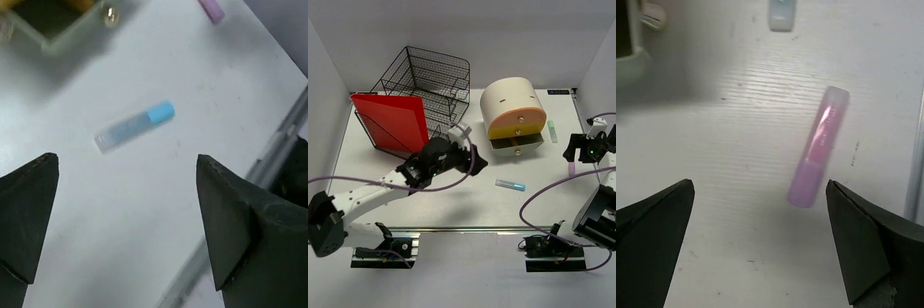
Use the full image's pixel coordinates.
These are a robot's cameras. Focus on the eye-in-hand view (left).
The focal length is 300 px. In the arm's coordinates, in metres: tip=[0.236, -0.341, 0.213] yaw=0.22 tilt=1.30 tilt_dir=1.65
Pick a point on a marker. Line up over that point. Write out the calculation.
Marker: pixel (135, 126)
Spot straight below the gripper: (46, 206)
Error right in the image ~ 0.095 m
Error up in the image ~ 0.101 m
Image right, in the arm's axes = (cos(yaw), sin(yaw)) = (cos(0.22), sin(0.22)) = (0.976, 0.218)
Image up, in the arm's axes = (-sin(yaw), cos(yaw)) = (-0.218, 0.976)
Move = error right * image right + error up * image up = 0.095 * (0.976, 0.218) + 0.101 * (-0.218, 0.976) = (0.071, 0.119) m
Target = tip + move = (0.236, -0.341) + (0.071, 0.119) = (0.307, -0.222) m
Distance to move = sqrt(0.071**2 + 0.119**2) = 0.139 m
Lined up before the move (within 0.02 m)? 0.139 >= 0.02, so no
